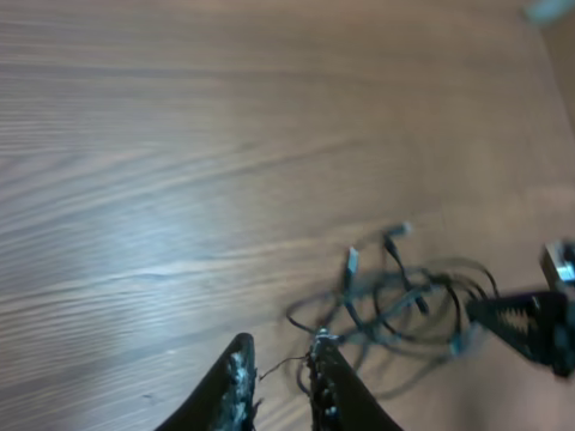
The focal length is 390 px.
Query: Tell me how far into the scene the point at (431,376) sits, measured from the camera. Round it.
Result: 0.51 metres
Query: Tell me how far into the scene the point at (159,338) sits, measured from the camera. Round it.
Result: 0.37 metres
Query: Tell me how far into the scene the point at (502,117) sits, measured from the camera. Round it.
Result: 0.72 metres
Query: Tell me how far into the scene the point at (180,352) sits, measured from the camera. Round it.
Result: 0.37 metres
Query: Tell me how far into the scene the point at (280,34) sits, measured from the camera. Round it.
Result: 0.52 metres
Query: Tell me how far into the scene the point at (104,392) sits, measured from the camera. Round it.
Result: 0.34 metres
